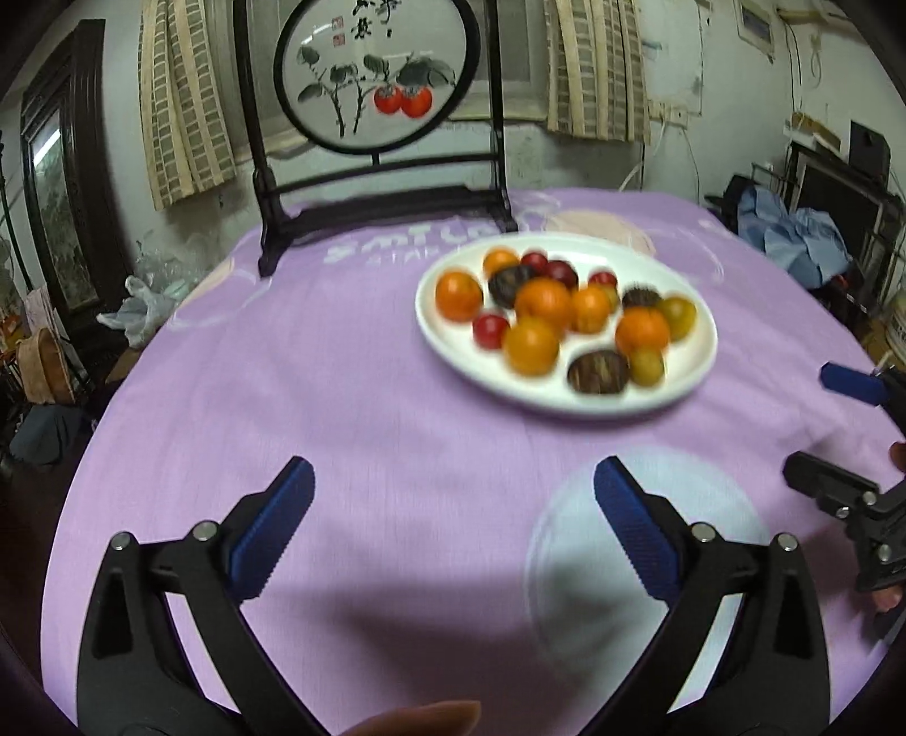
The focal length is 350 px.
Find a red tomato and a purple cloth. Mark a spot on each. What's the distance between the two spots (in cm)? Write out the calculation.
Red tomato: pixel (488, 330), depth ≈ 24.8 cm
Purple cloth: pixel (394, 599), depth ≈ 13.9 cm
Offset across the image ≈ 14.8 cm
Depth offset = 24.8 − 13.9 = 10.9 cm
Total distance = √(offset across the image² + depth offset²) = √(14.8² + 10.9²) = 18.4 cm
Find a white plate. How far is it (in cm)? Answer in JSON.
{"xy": [690, 359], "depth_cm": 22.5}
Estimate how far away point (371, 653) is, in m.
0.116
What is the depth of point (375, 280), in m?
0.362
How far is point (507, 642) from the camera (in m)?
0.119
